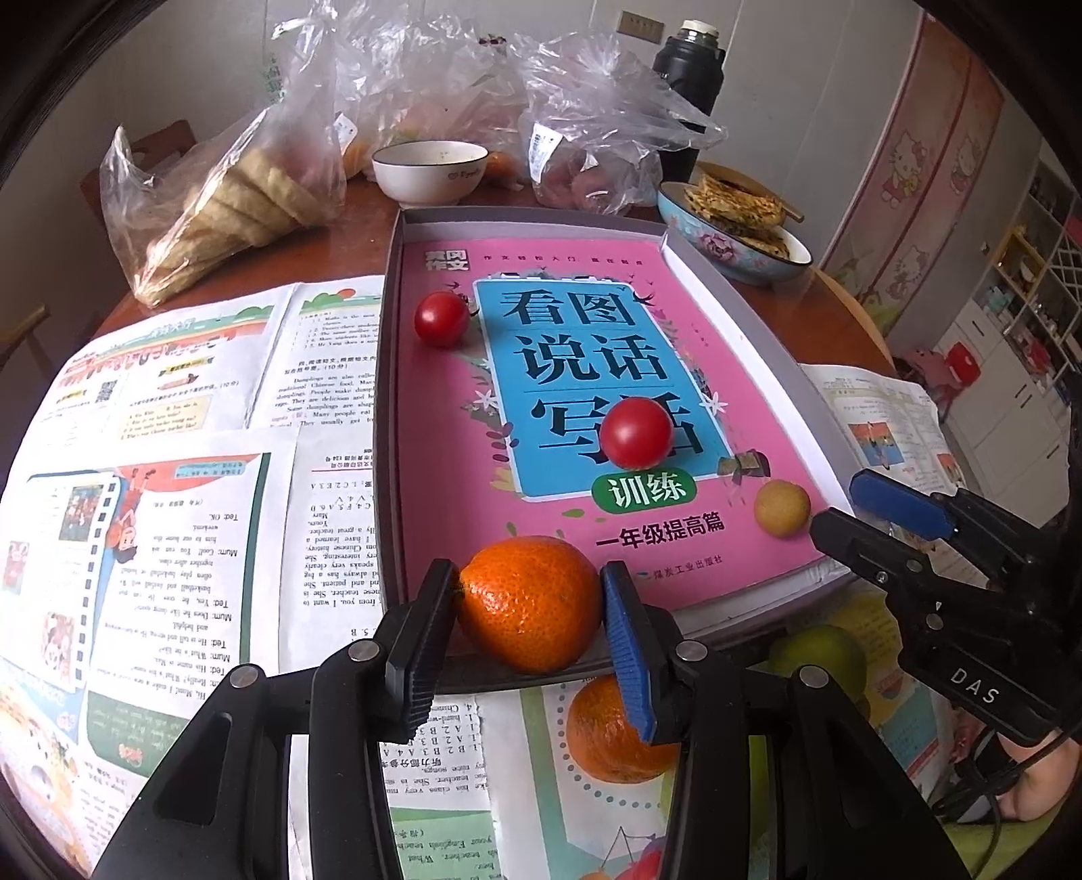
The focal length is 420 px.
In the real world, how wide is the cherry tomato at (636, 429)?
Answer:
3.2 cm.
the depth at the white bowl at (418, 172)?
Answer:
28.7 cm.
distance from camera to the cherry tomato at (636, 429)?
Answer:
16.6 cm.
